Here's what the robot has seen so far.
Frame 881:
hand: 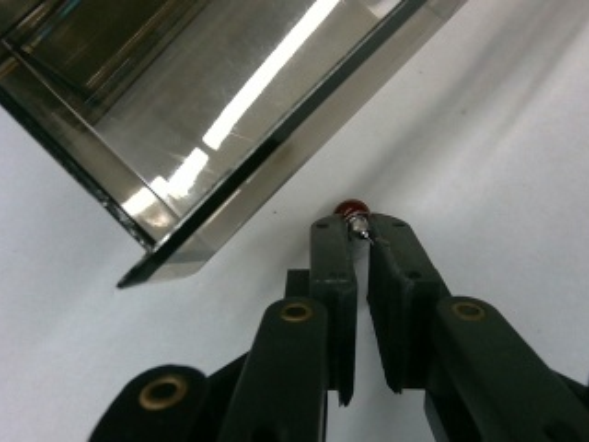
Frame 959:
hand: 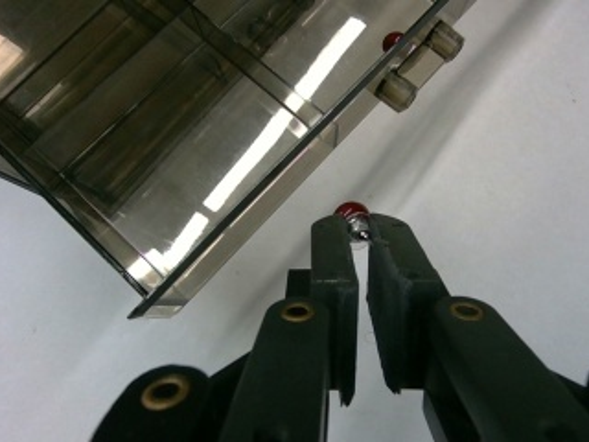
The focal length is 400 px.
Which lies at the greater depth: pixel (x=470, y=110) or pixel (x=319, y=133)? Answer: The more distant is pixel (x=470, y=110).
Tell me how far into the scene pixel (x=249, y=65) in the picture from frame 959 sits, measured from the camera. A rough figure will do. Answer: Roughly 19 cm from the viewpoint.
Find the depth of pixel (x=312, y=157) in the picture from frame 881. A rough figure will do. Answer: Close to 12 cm.
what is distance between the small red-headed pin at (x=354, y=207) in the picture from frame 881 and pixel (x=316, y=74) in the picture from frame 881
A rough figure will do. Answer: My estimate is 4 cm.
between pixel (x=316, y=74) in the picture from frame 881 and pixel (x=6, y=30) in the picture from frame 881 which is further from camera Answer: Pixel (x=316, y=74) in the picture from frame 881.
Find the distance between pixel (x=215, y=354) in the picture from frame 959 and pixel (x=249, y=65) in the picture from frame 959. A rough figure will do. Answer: The distance is about 13 cm.
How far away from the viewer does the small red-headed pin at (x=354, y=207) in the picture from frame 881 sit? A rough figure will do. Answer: The depth is 11 cm.
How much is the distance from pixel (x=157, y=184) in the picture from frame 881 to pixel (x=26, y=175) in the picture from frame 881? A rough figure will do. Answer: Roughly 4 cm in a straight line.
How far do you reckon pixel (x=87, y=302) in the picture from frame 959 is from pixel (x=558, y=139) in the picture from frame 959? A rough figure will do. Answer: It's about 21 cm.
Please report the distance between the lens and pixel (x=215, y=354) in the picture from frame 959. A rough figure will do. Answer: 16 cm, roughly.
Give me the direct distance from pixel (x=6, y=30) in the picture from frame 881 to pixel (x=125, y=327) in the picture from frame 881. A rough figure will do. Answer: approx 8 cm
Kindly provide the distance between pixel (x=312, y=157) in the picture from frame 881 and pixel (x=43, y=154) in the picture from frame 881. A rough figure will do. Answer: Approximately 8 cm.
